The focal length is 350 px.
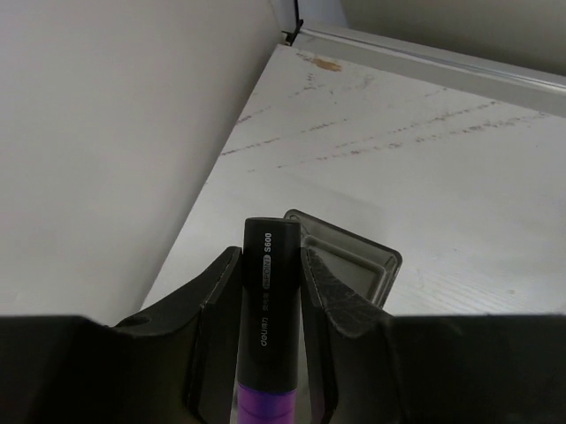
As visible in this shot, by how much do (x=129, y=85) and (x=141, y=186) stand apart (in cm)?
8.0

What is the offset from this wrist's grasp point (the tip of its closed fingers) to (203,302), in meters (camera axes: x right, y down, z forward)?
(-0.015, 0.005, -0.063)

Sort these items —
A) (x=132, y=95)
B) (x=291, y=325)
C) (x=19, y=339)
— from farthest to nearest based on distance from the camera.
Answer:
1. (x=132, y=95)
2. (x=291, y=325)
3. (x=19, y=339)

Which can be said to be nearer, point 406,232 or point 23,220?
point 23,220

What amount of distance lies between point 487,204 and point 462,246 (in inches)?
1.52

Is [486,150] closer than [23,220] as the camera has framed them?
No

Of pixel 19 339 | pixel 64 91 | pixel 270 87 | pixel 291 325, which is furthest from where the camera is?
pixel 270 87

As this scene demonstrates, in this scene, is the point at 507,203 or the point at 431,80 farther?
the point at 431,80

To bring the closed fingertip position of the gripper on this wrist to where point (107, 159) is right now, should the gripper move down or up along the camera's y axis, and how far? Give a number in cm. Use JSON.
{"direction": "up", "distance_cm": 5.7}

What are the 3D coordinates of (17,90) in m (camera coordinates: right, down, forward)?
(-0.139, -0.066, 0.178)

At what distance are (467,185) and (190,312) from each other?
0.853 feet

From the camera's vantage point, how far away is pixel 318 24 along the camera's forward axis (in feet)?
1.198

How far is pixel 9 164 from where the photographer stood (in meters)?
0.187

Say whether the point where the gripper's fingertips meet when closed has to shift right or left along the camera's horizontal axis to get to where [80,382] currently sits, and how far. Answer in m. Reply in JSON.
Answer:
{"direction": "left", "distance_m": 0.016}

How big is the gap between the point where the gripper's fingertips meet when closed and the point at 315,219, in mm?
81

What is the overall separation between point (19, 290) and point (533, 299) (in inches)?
13.72

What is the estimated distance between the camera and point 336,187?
0.296 metres

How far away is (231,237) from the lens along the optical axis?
0.999ft

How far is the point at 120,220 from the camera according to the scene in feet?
0.895

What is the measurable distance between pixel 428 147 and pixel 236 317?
0.768 ft

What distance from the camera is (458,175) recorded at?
10.89 inches

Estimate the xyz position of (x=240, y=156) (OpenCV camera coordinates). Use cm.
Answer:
(-4.2, -5.6, 32.3)

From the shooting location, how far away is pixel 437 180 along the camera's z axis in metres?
0.279

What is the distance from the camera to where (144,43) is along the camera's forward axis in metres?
0.233

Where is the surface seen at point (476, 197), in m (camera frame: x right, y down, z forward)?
(0.150, -0.015, 0.270)

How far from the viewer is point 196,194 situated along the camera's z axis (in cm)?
33.0

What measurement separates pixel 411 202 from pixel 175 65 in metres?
0.215
